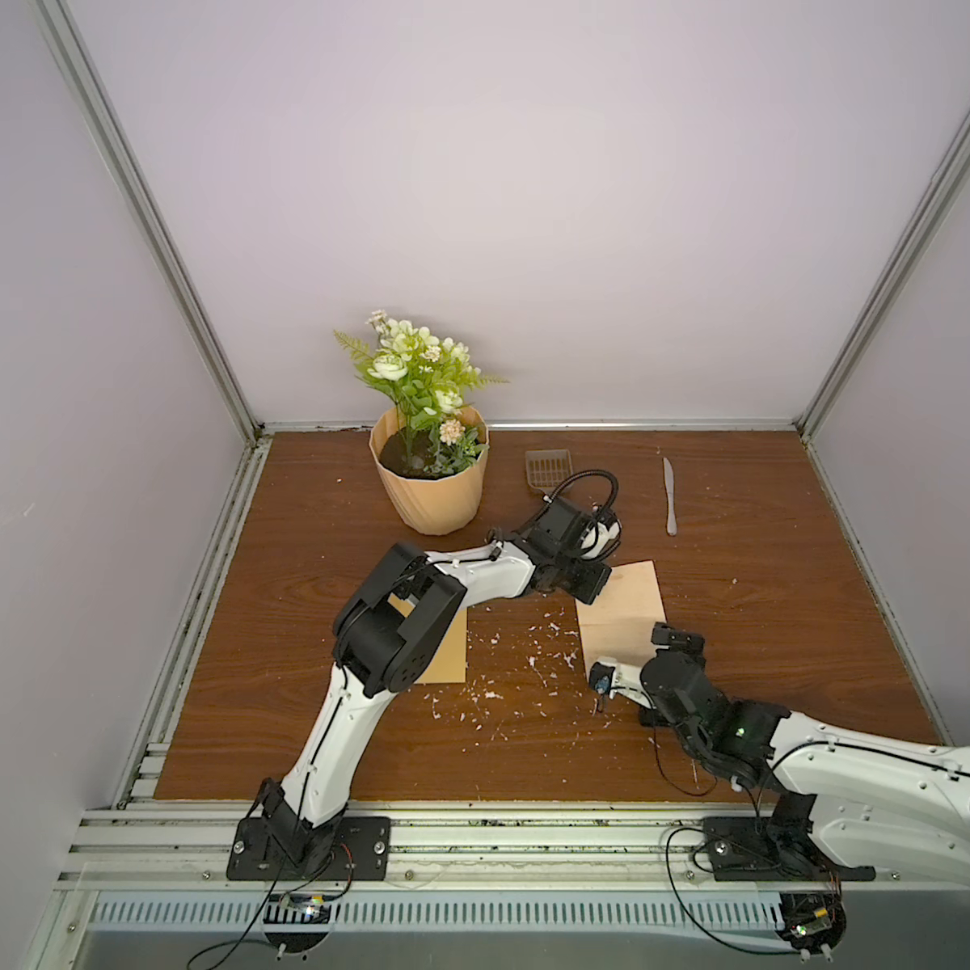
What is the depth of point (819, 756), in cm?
55.2
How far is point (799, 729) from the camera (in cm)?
58.6
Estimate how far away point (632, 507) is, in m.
1.11
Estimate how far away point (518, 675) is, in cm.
89.9
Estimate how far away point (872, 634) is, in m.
0.94
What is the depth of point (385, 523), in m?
1.08
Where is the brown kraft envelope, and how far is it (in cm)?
(450, 659), 91.0 cm
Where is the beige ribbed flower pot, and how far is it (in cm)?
(428, 503), 97.0 cm
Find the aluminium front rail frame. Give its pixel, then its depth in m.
(435, 849), 0.766 m
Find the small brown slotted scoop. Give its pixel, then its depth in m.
(549, 470), 1.159 m
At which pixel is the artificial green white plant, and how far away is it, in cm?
(428, 385), 88.1 cm
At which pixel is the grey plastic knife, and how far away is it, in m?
(671, 519), 1.081 m
